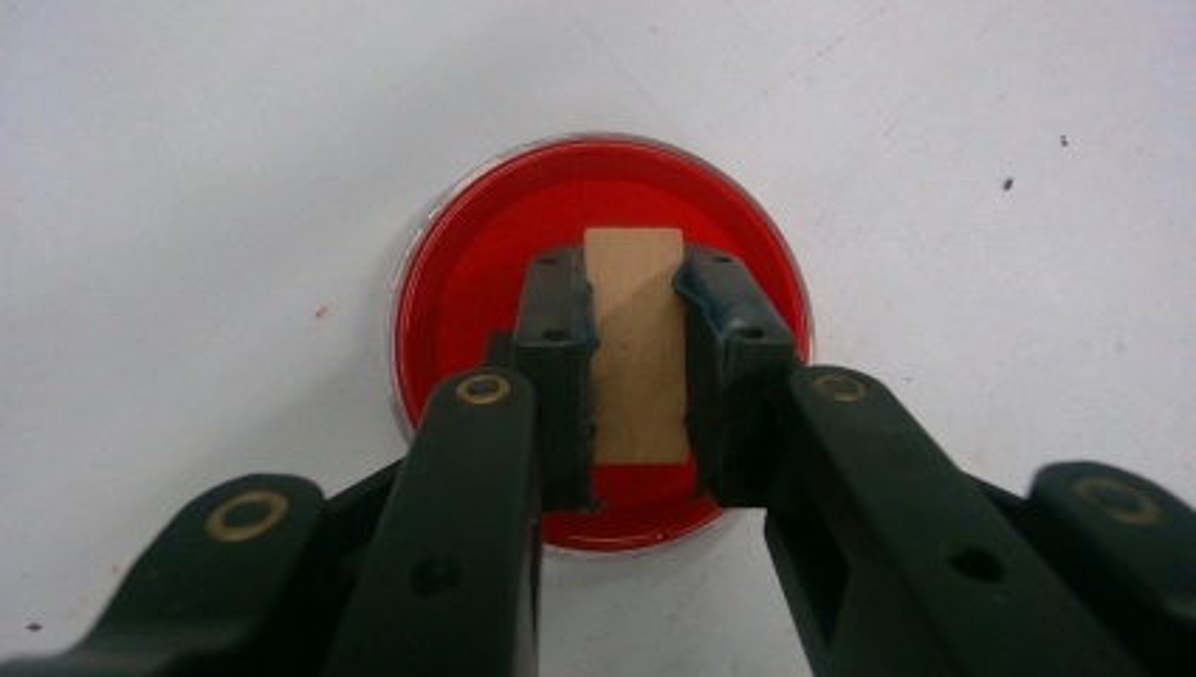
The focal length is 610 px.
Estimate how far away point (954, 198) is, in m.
0.14
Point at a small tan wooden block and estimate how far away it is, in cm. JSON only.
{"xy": [633, 255], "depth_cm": 10.3}
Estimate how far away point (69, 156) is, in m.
0.12
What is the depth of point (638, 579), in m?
0.12
